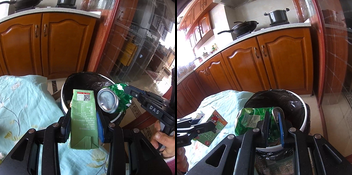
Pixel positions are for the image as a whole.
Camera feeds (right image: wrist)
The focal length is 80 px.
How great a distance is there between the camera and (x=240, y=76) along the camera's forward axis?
0.924 m

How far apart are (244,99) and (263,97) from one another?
0.123 m

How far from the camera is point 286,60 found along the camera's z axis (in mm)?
691

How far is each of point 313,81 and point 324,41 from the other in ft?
1.476

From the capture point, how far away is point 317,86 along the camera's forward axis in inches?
30.26

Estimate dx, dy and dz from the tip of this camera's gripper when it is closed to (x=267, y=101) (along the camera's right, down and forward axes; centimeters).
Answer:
(-0.3, 0.6, 17.1)

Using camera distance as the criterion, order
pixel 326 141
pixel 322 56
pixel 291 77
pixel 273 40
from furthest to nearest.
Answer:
pixel 291 77, pixel 273 40, pixel 322 56, pixel 326 141

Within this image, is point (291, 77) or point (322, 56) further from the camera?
point (291, 77)

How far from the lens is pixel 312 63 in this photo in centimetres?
62.8

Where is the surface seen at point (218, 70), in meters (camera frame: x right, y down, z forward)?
(-0.617, -0.225, 0.965)

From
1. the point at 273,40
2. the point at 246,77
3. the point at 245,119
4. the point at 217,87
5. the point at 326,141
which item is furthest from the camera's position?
the point at 217,87

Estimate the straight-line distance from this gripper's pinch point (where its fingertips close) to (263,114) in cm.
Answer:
1.8

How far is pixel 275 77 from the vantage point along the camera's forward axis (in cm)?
82.6

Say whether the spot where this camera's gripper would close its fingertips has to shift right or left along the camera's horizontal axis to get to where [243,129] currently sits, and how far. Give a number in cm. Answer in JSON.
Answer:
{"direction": "left", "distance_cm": 4.9}

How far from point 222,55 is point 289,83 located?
0.806 meters

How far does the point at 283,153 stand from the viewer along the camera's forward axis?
13.0 cm

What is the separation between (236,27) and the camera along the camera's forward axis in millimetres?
746

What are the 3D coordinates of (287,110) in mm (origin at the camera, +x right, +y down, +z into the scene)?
(85, 85, 289)

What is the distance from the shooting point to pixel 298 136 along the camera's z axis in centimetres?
6.2

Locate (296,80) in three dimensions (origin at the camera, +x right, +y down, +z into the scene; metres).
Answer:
(0.318, -0.078, 0.774)

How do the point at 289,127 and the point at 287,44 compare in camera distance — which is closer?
the point at 289,127

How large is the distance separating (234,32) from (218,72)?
548 mm

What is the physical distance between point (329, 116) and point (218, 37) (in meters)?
1.643

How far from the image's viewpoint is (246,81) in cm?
94.2

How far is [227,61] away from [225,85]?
14.44 inches

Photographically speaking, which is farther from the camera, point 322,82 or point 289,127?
point 322,82

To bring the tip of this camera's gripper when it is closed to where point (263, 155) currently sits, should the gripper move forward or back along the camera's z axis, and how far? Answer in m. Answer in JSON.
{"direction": "forward", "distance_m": 0.024}
